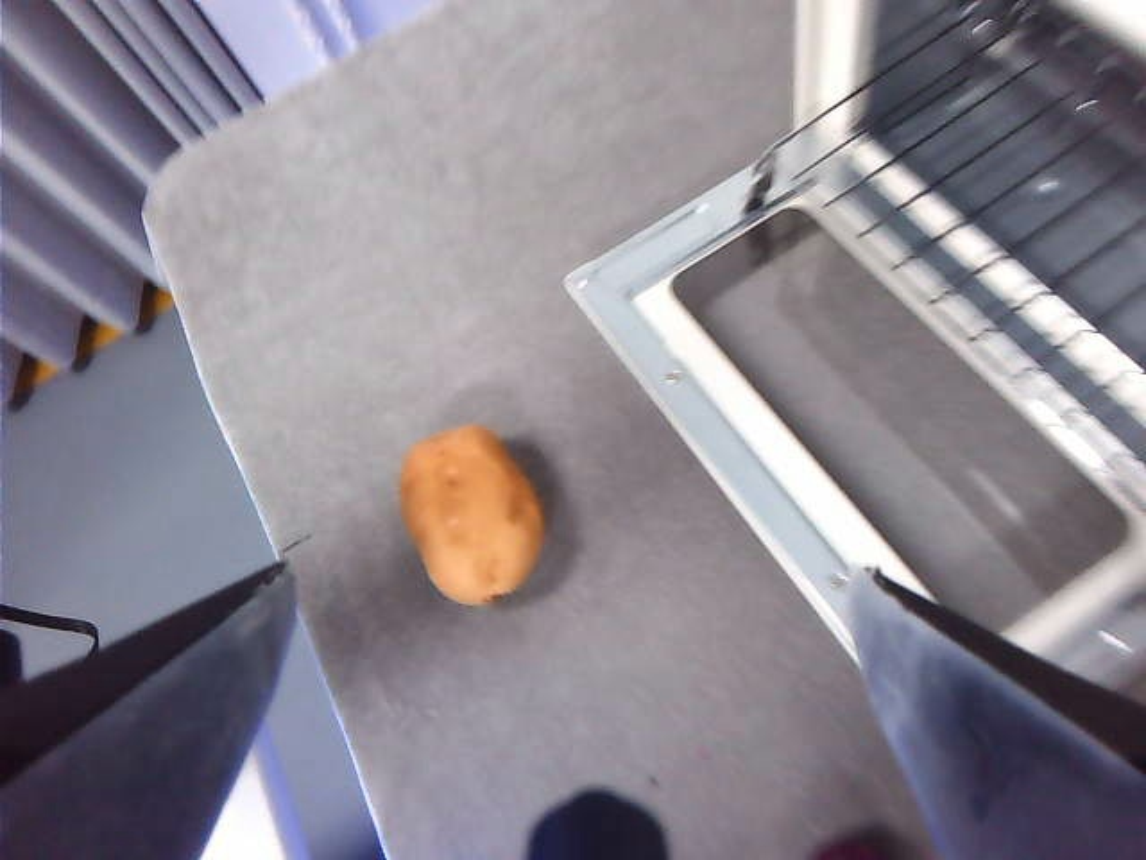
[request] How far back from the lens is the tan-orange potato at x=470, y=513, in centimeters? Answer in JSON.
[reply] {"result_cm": 37.5}
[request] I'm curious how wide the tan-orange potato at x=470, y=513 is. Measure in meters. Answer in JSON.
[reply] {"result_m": 0.064}
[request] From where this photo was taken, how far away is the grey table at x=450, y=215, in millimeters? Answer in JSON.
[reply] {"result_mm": 524}
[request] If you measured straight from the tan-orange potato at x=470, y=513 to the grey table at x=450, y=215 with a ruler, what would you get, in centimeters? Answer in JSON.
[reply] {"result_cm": 23.5}
